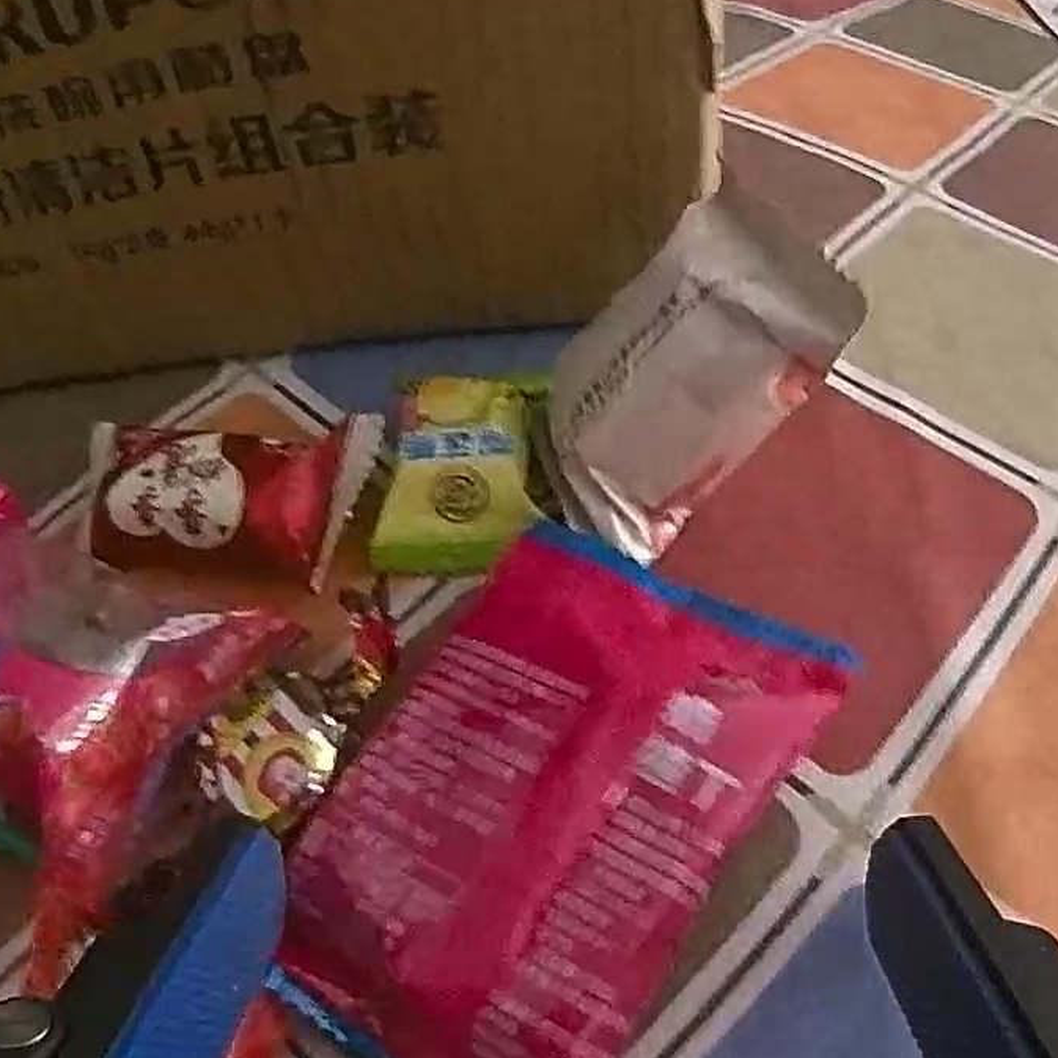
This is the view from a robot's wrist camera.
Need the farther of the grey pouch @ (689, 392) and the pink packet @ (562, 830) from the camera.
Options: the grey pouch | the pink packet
the grey pouch
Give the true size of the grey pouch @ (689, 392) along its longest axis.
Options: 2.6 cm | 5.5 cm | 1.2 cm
5.5 cm
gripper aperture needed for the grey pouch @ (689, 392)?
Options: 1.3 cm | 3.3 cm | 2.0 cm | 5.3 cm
3.3 cm
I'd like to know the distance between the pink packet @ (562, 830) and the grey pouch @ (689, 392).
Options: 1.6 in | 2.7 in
2.7 in
